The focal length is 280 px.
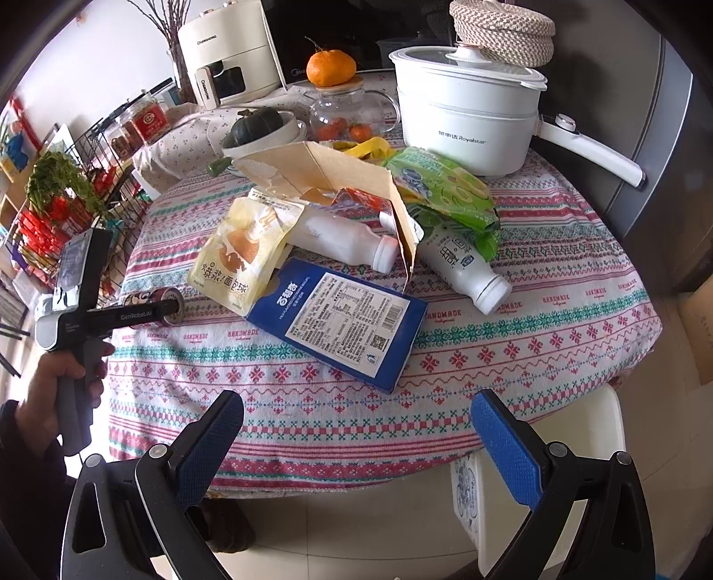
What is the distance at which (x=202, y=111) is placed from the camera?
45.6 cm

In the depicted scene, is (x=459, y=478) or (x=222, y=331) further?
(x=459, y=478)

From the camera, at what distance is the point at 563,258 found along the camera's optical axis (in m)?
0.27

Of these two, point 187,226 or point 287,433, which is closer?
point 287,433

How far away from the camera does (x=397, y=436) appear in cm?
21.9

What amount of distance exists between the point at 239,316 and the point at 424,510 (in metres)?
0.47

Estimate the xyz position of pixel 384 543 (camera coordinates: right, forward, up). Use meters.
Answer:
(0.051, 0.394, -0.446)

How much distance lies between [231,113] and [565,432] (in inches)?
35.34

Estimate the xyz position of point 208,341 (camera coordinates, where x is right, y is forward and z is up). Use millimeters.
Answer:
(-174, 285, -32)

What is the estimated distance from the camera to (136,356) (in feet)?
0.92

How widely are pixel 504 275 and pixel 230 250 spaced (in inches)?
12.20

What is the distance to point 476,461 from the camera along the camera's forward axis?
233 mm

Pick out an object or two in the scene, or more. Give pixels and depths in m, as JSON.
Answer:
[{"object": "blue box", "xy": [343, 321], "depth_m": 0.247}, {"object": "torn cardboard carton", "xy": [330, 179], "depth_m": 0.231}]

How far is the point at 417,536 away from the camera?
39.3 centimetres

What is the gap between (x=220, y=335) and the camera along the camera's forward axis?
0.29 meters

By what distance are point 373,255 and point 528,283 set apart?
0.18m

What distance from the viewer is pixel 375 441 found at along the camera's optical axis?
0.718 feet

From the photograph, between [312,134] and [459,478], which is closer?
[459,478]
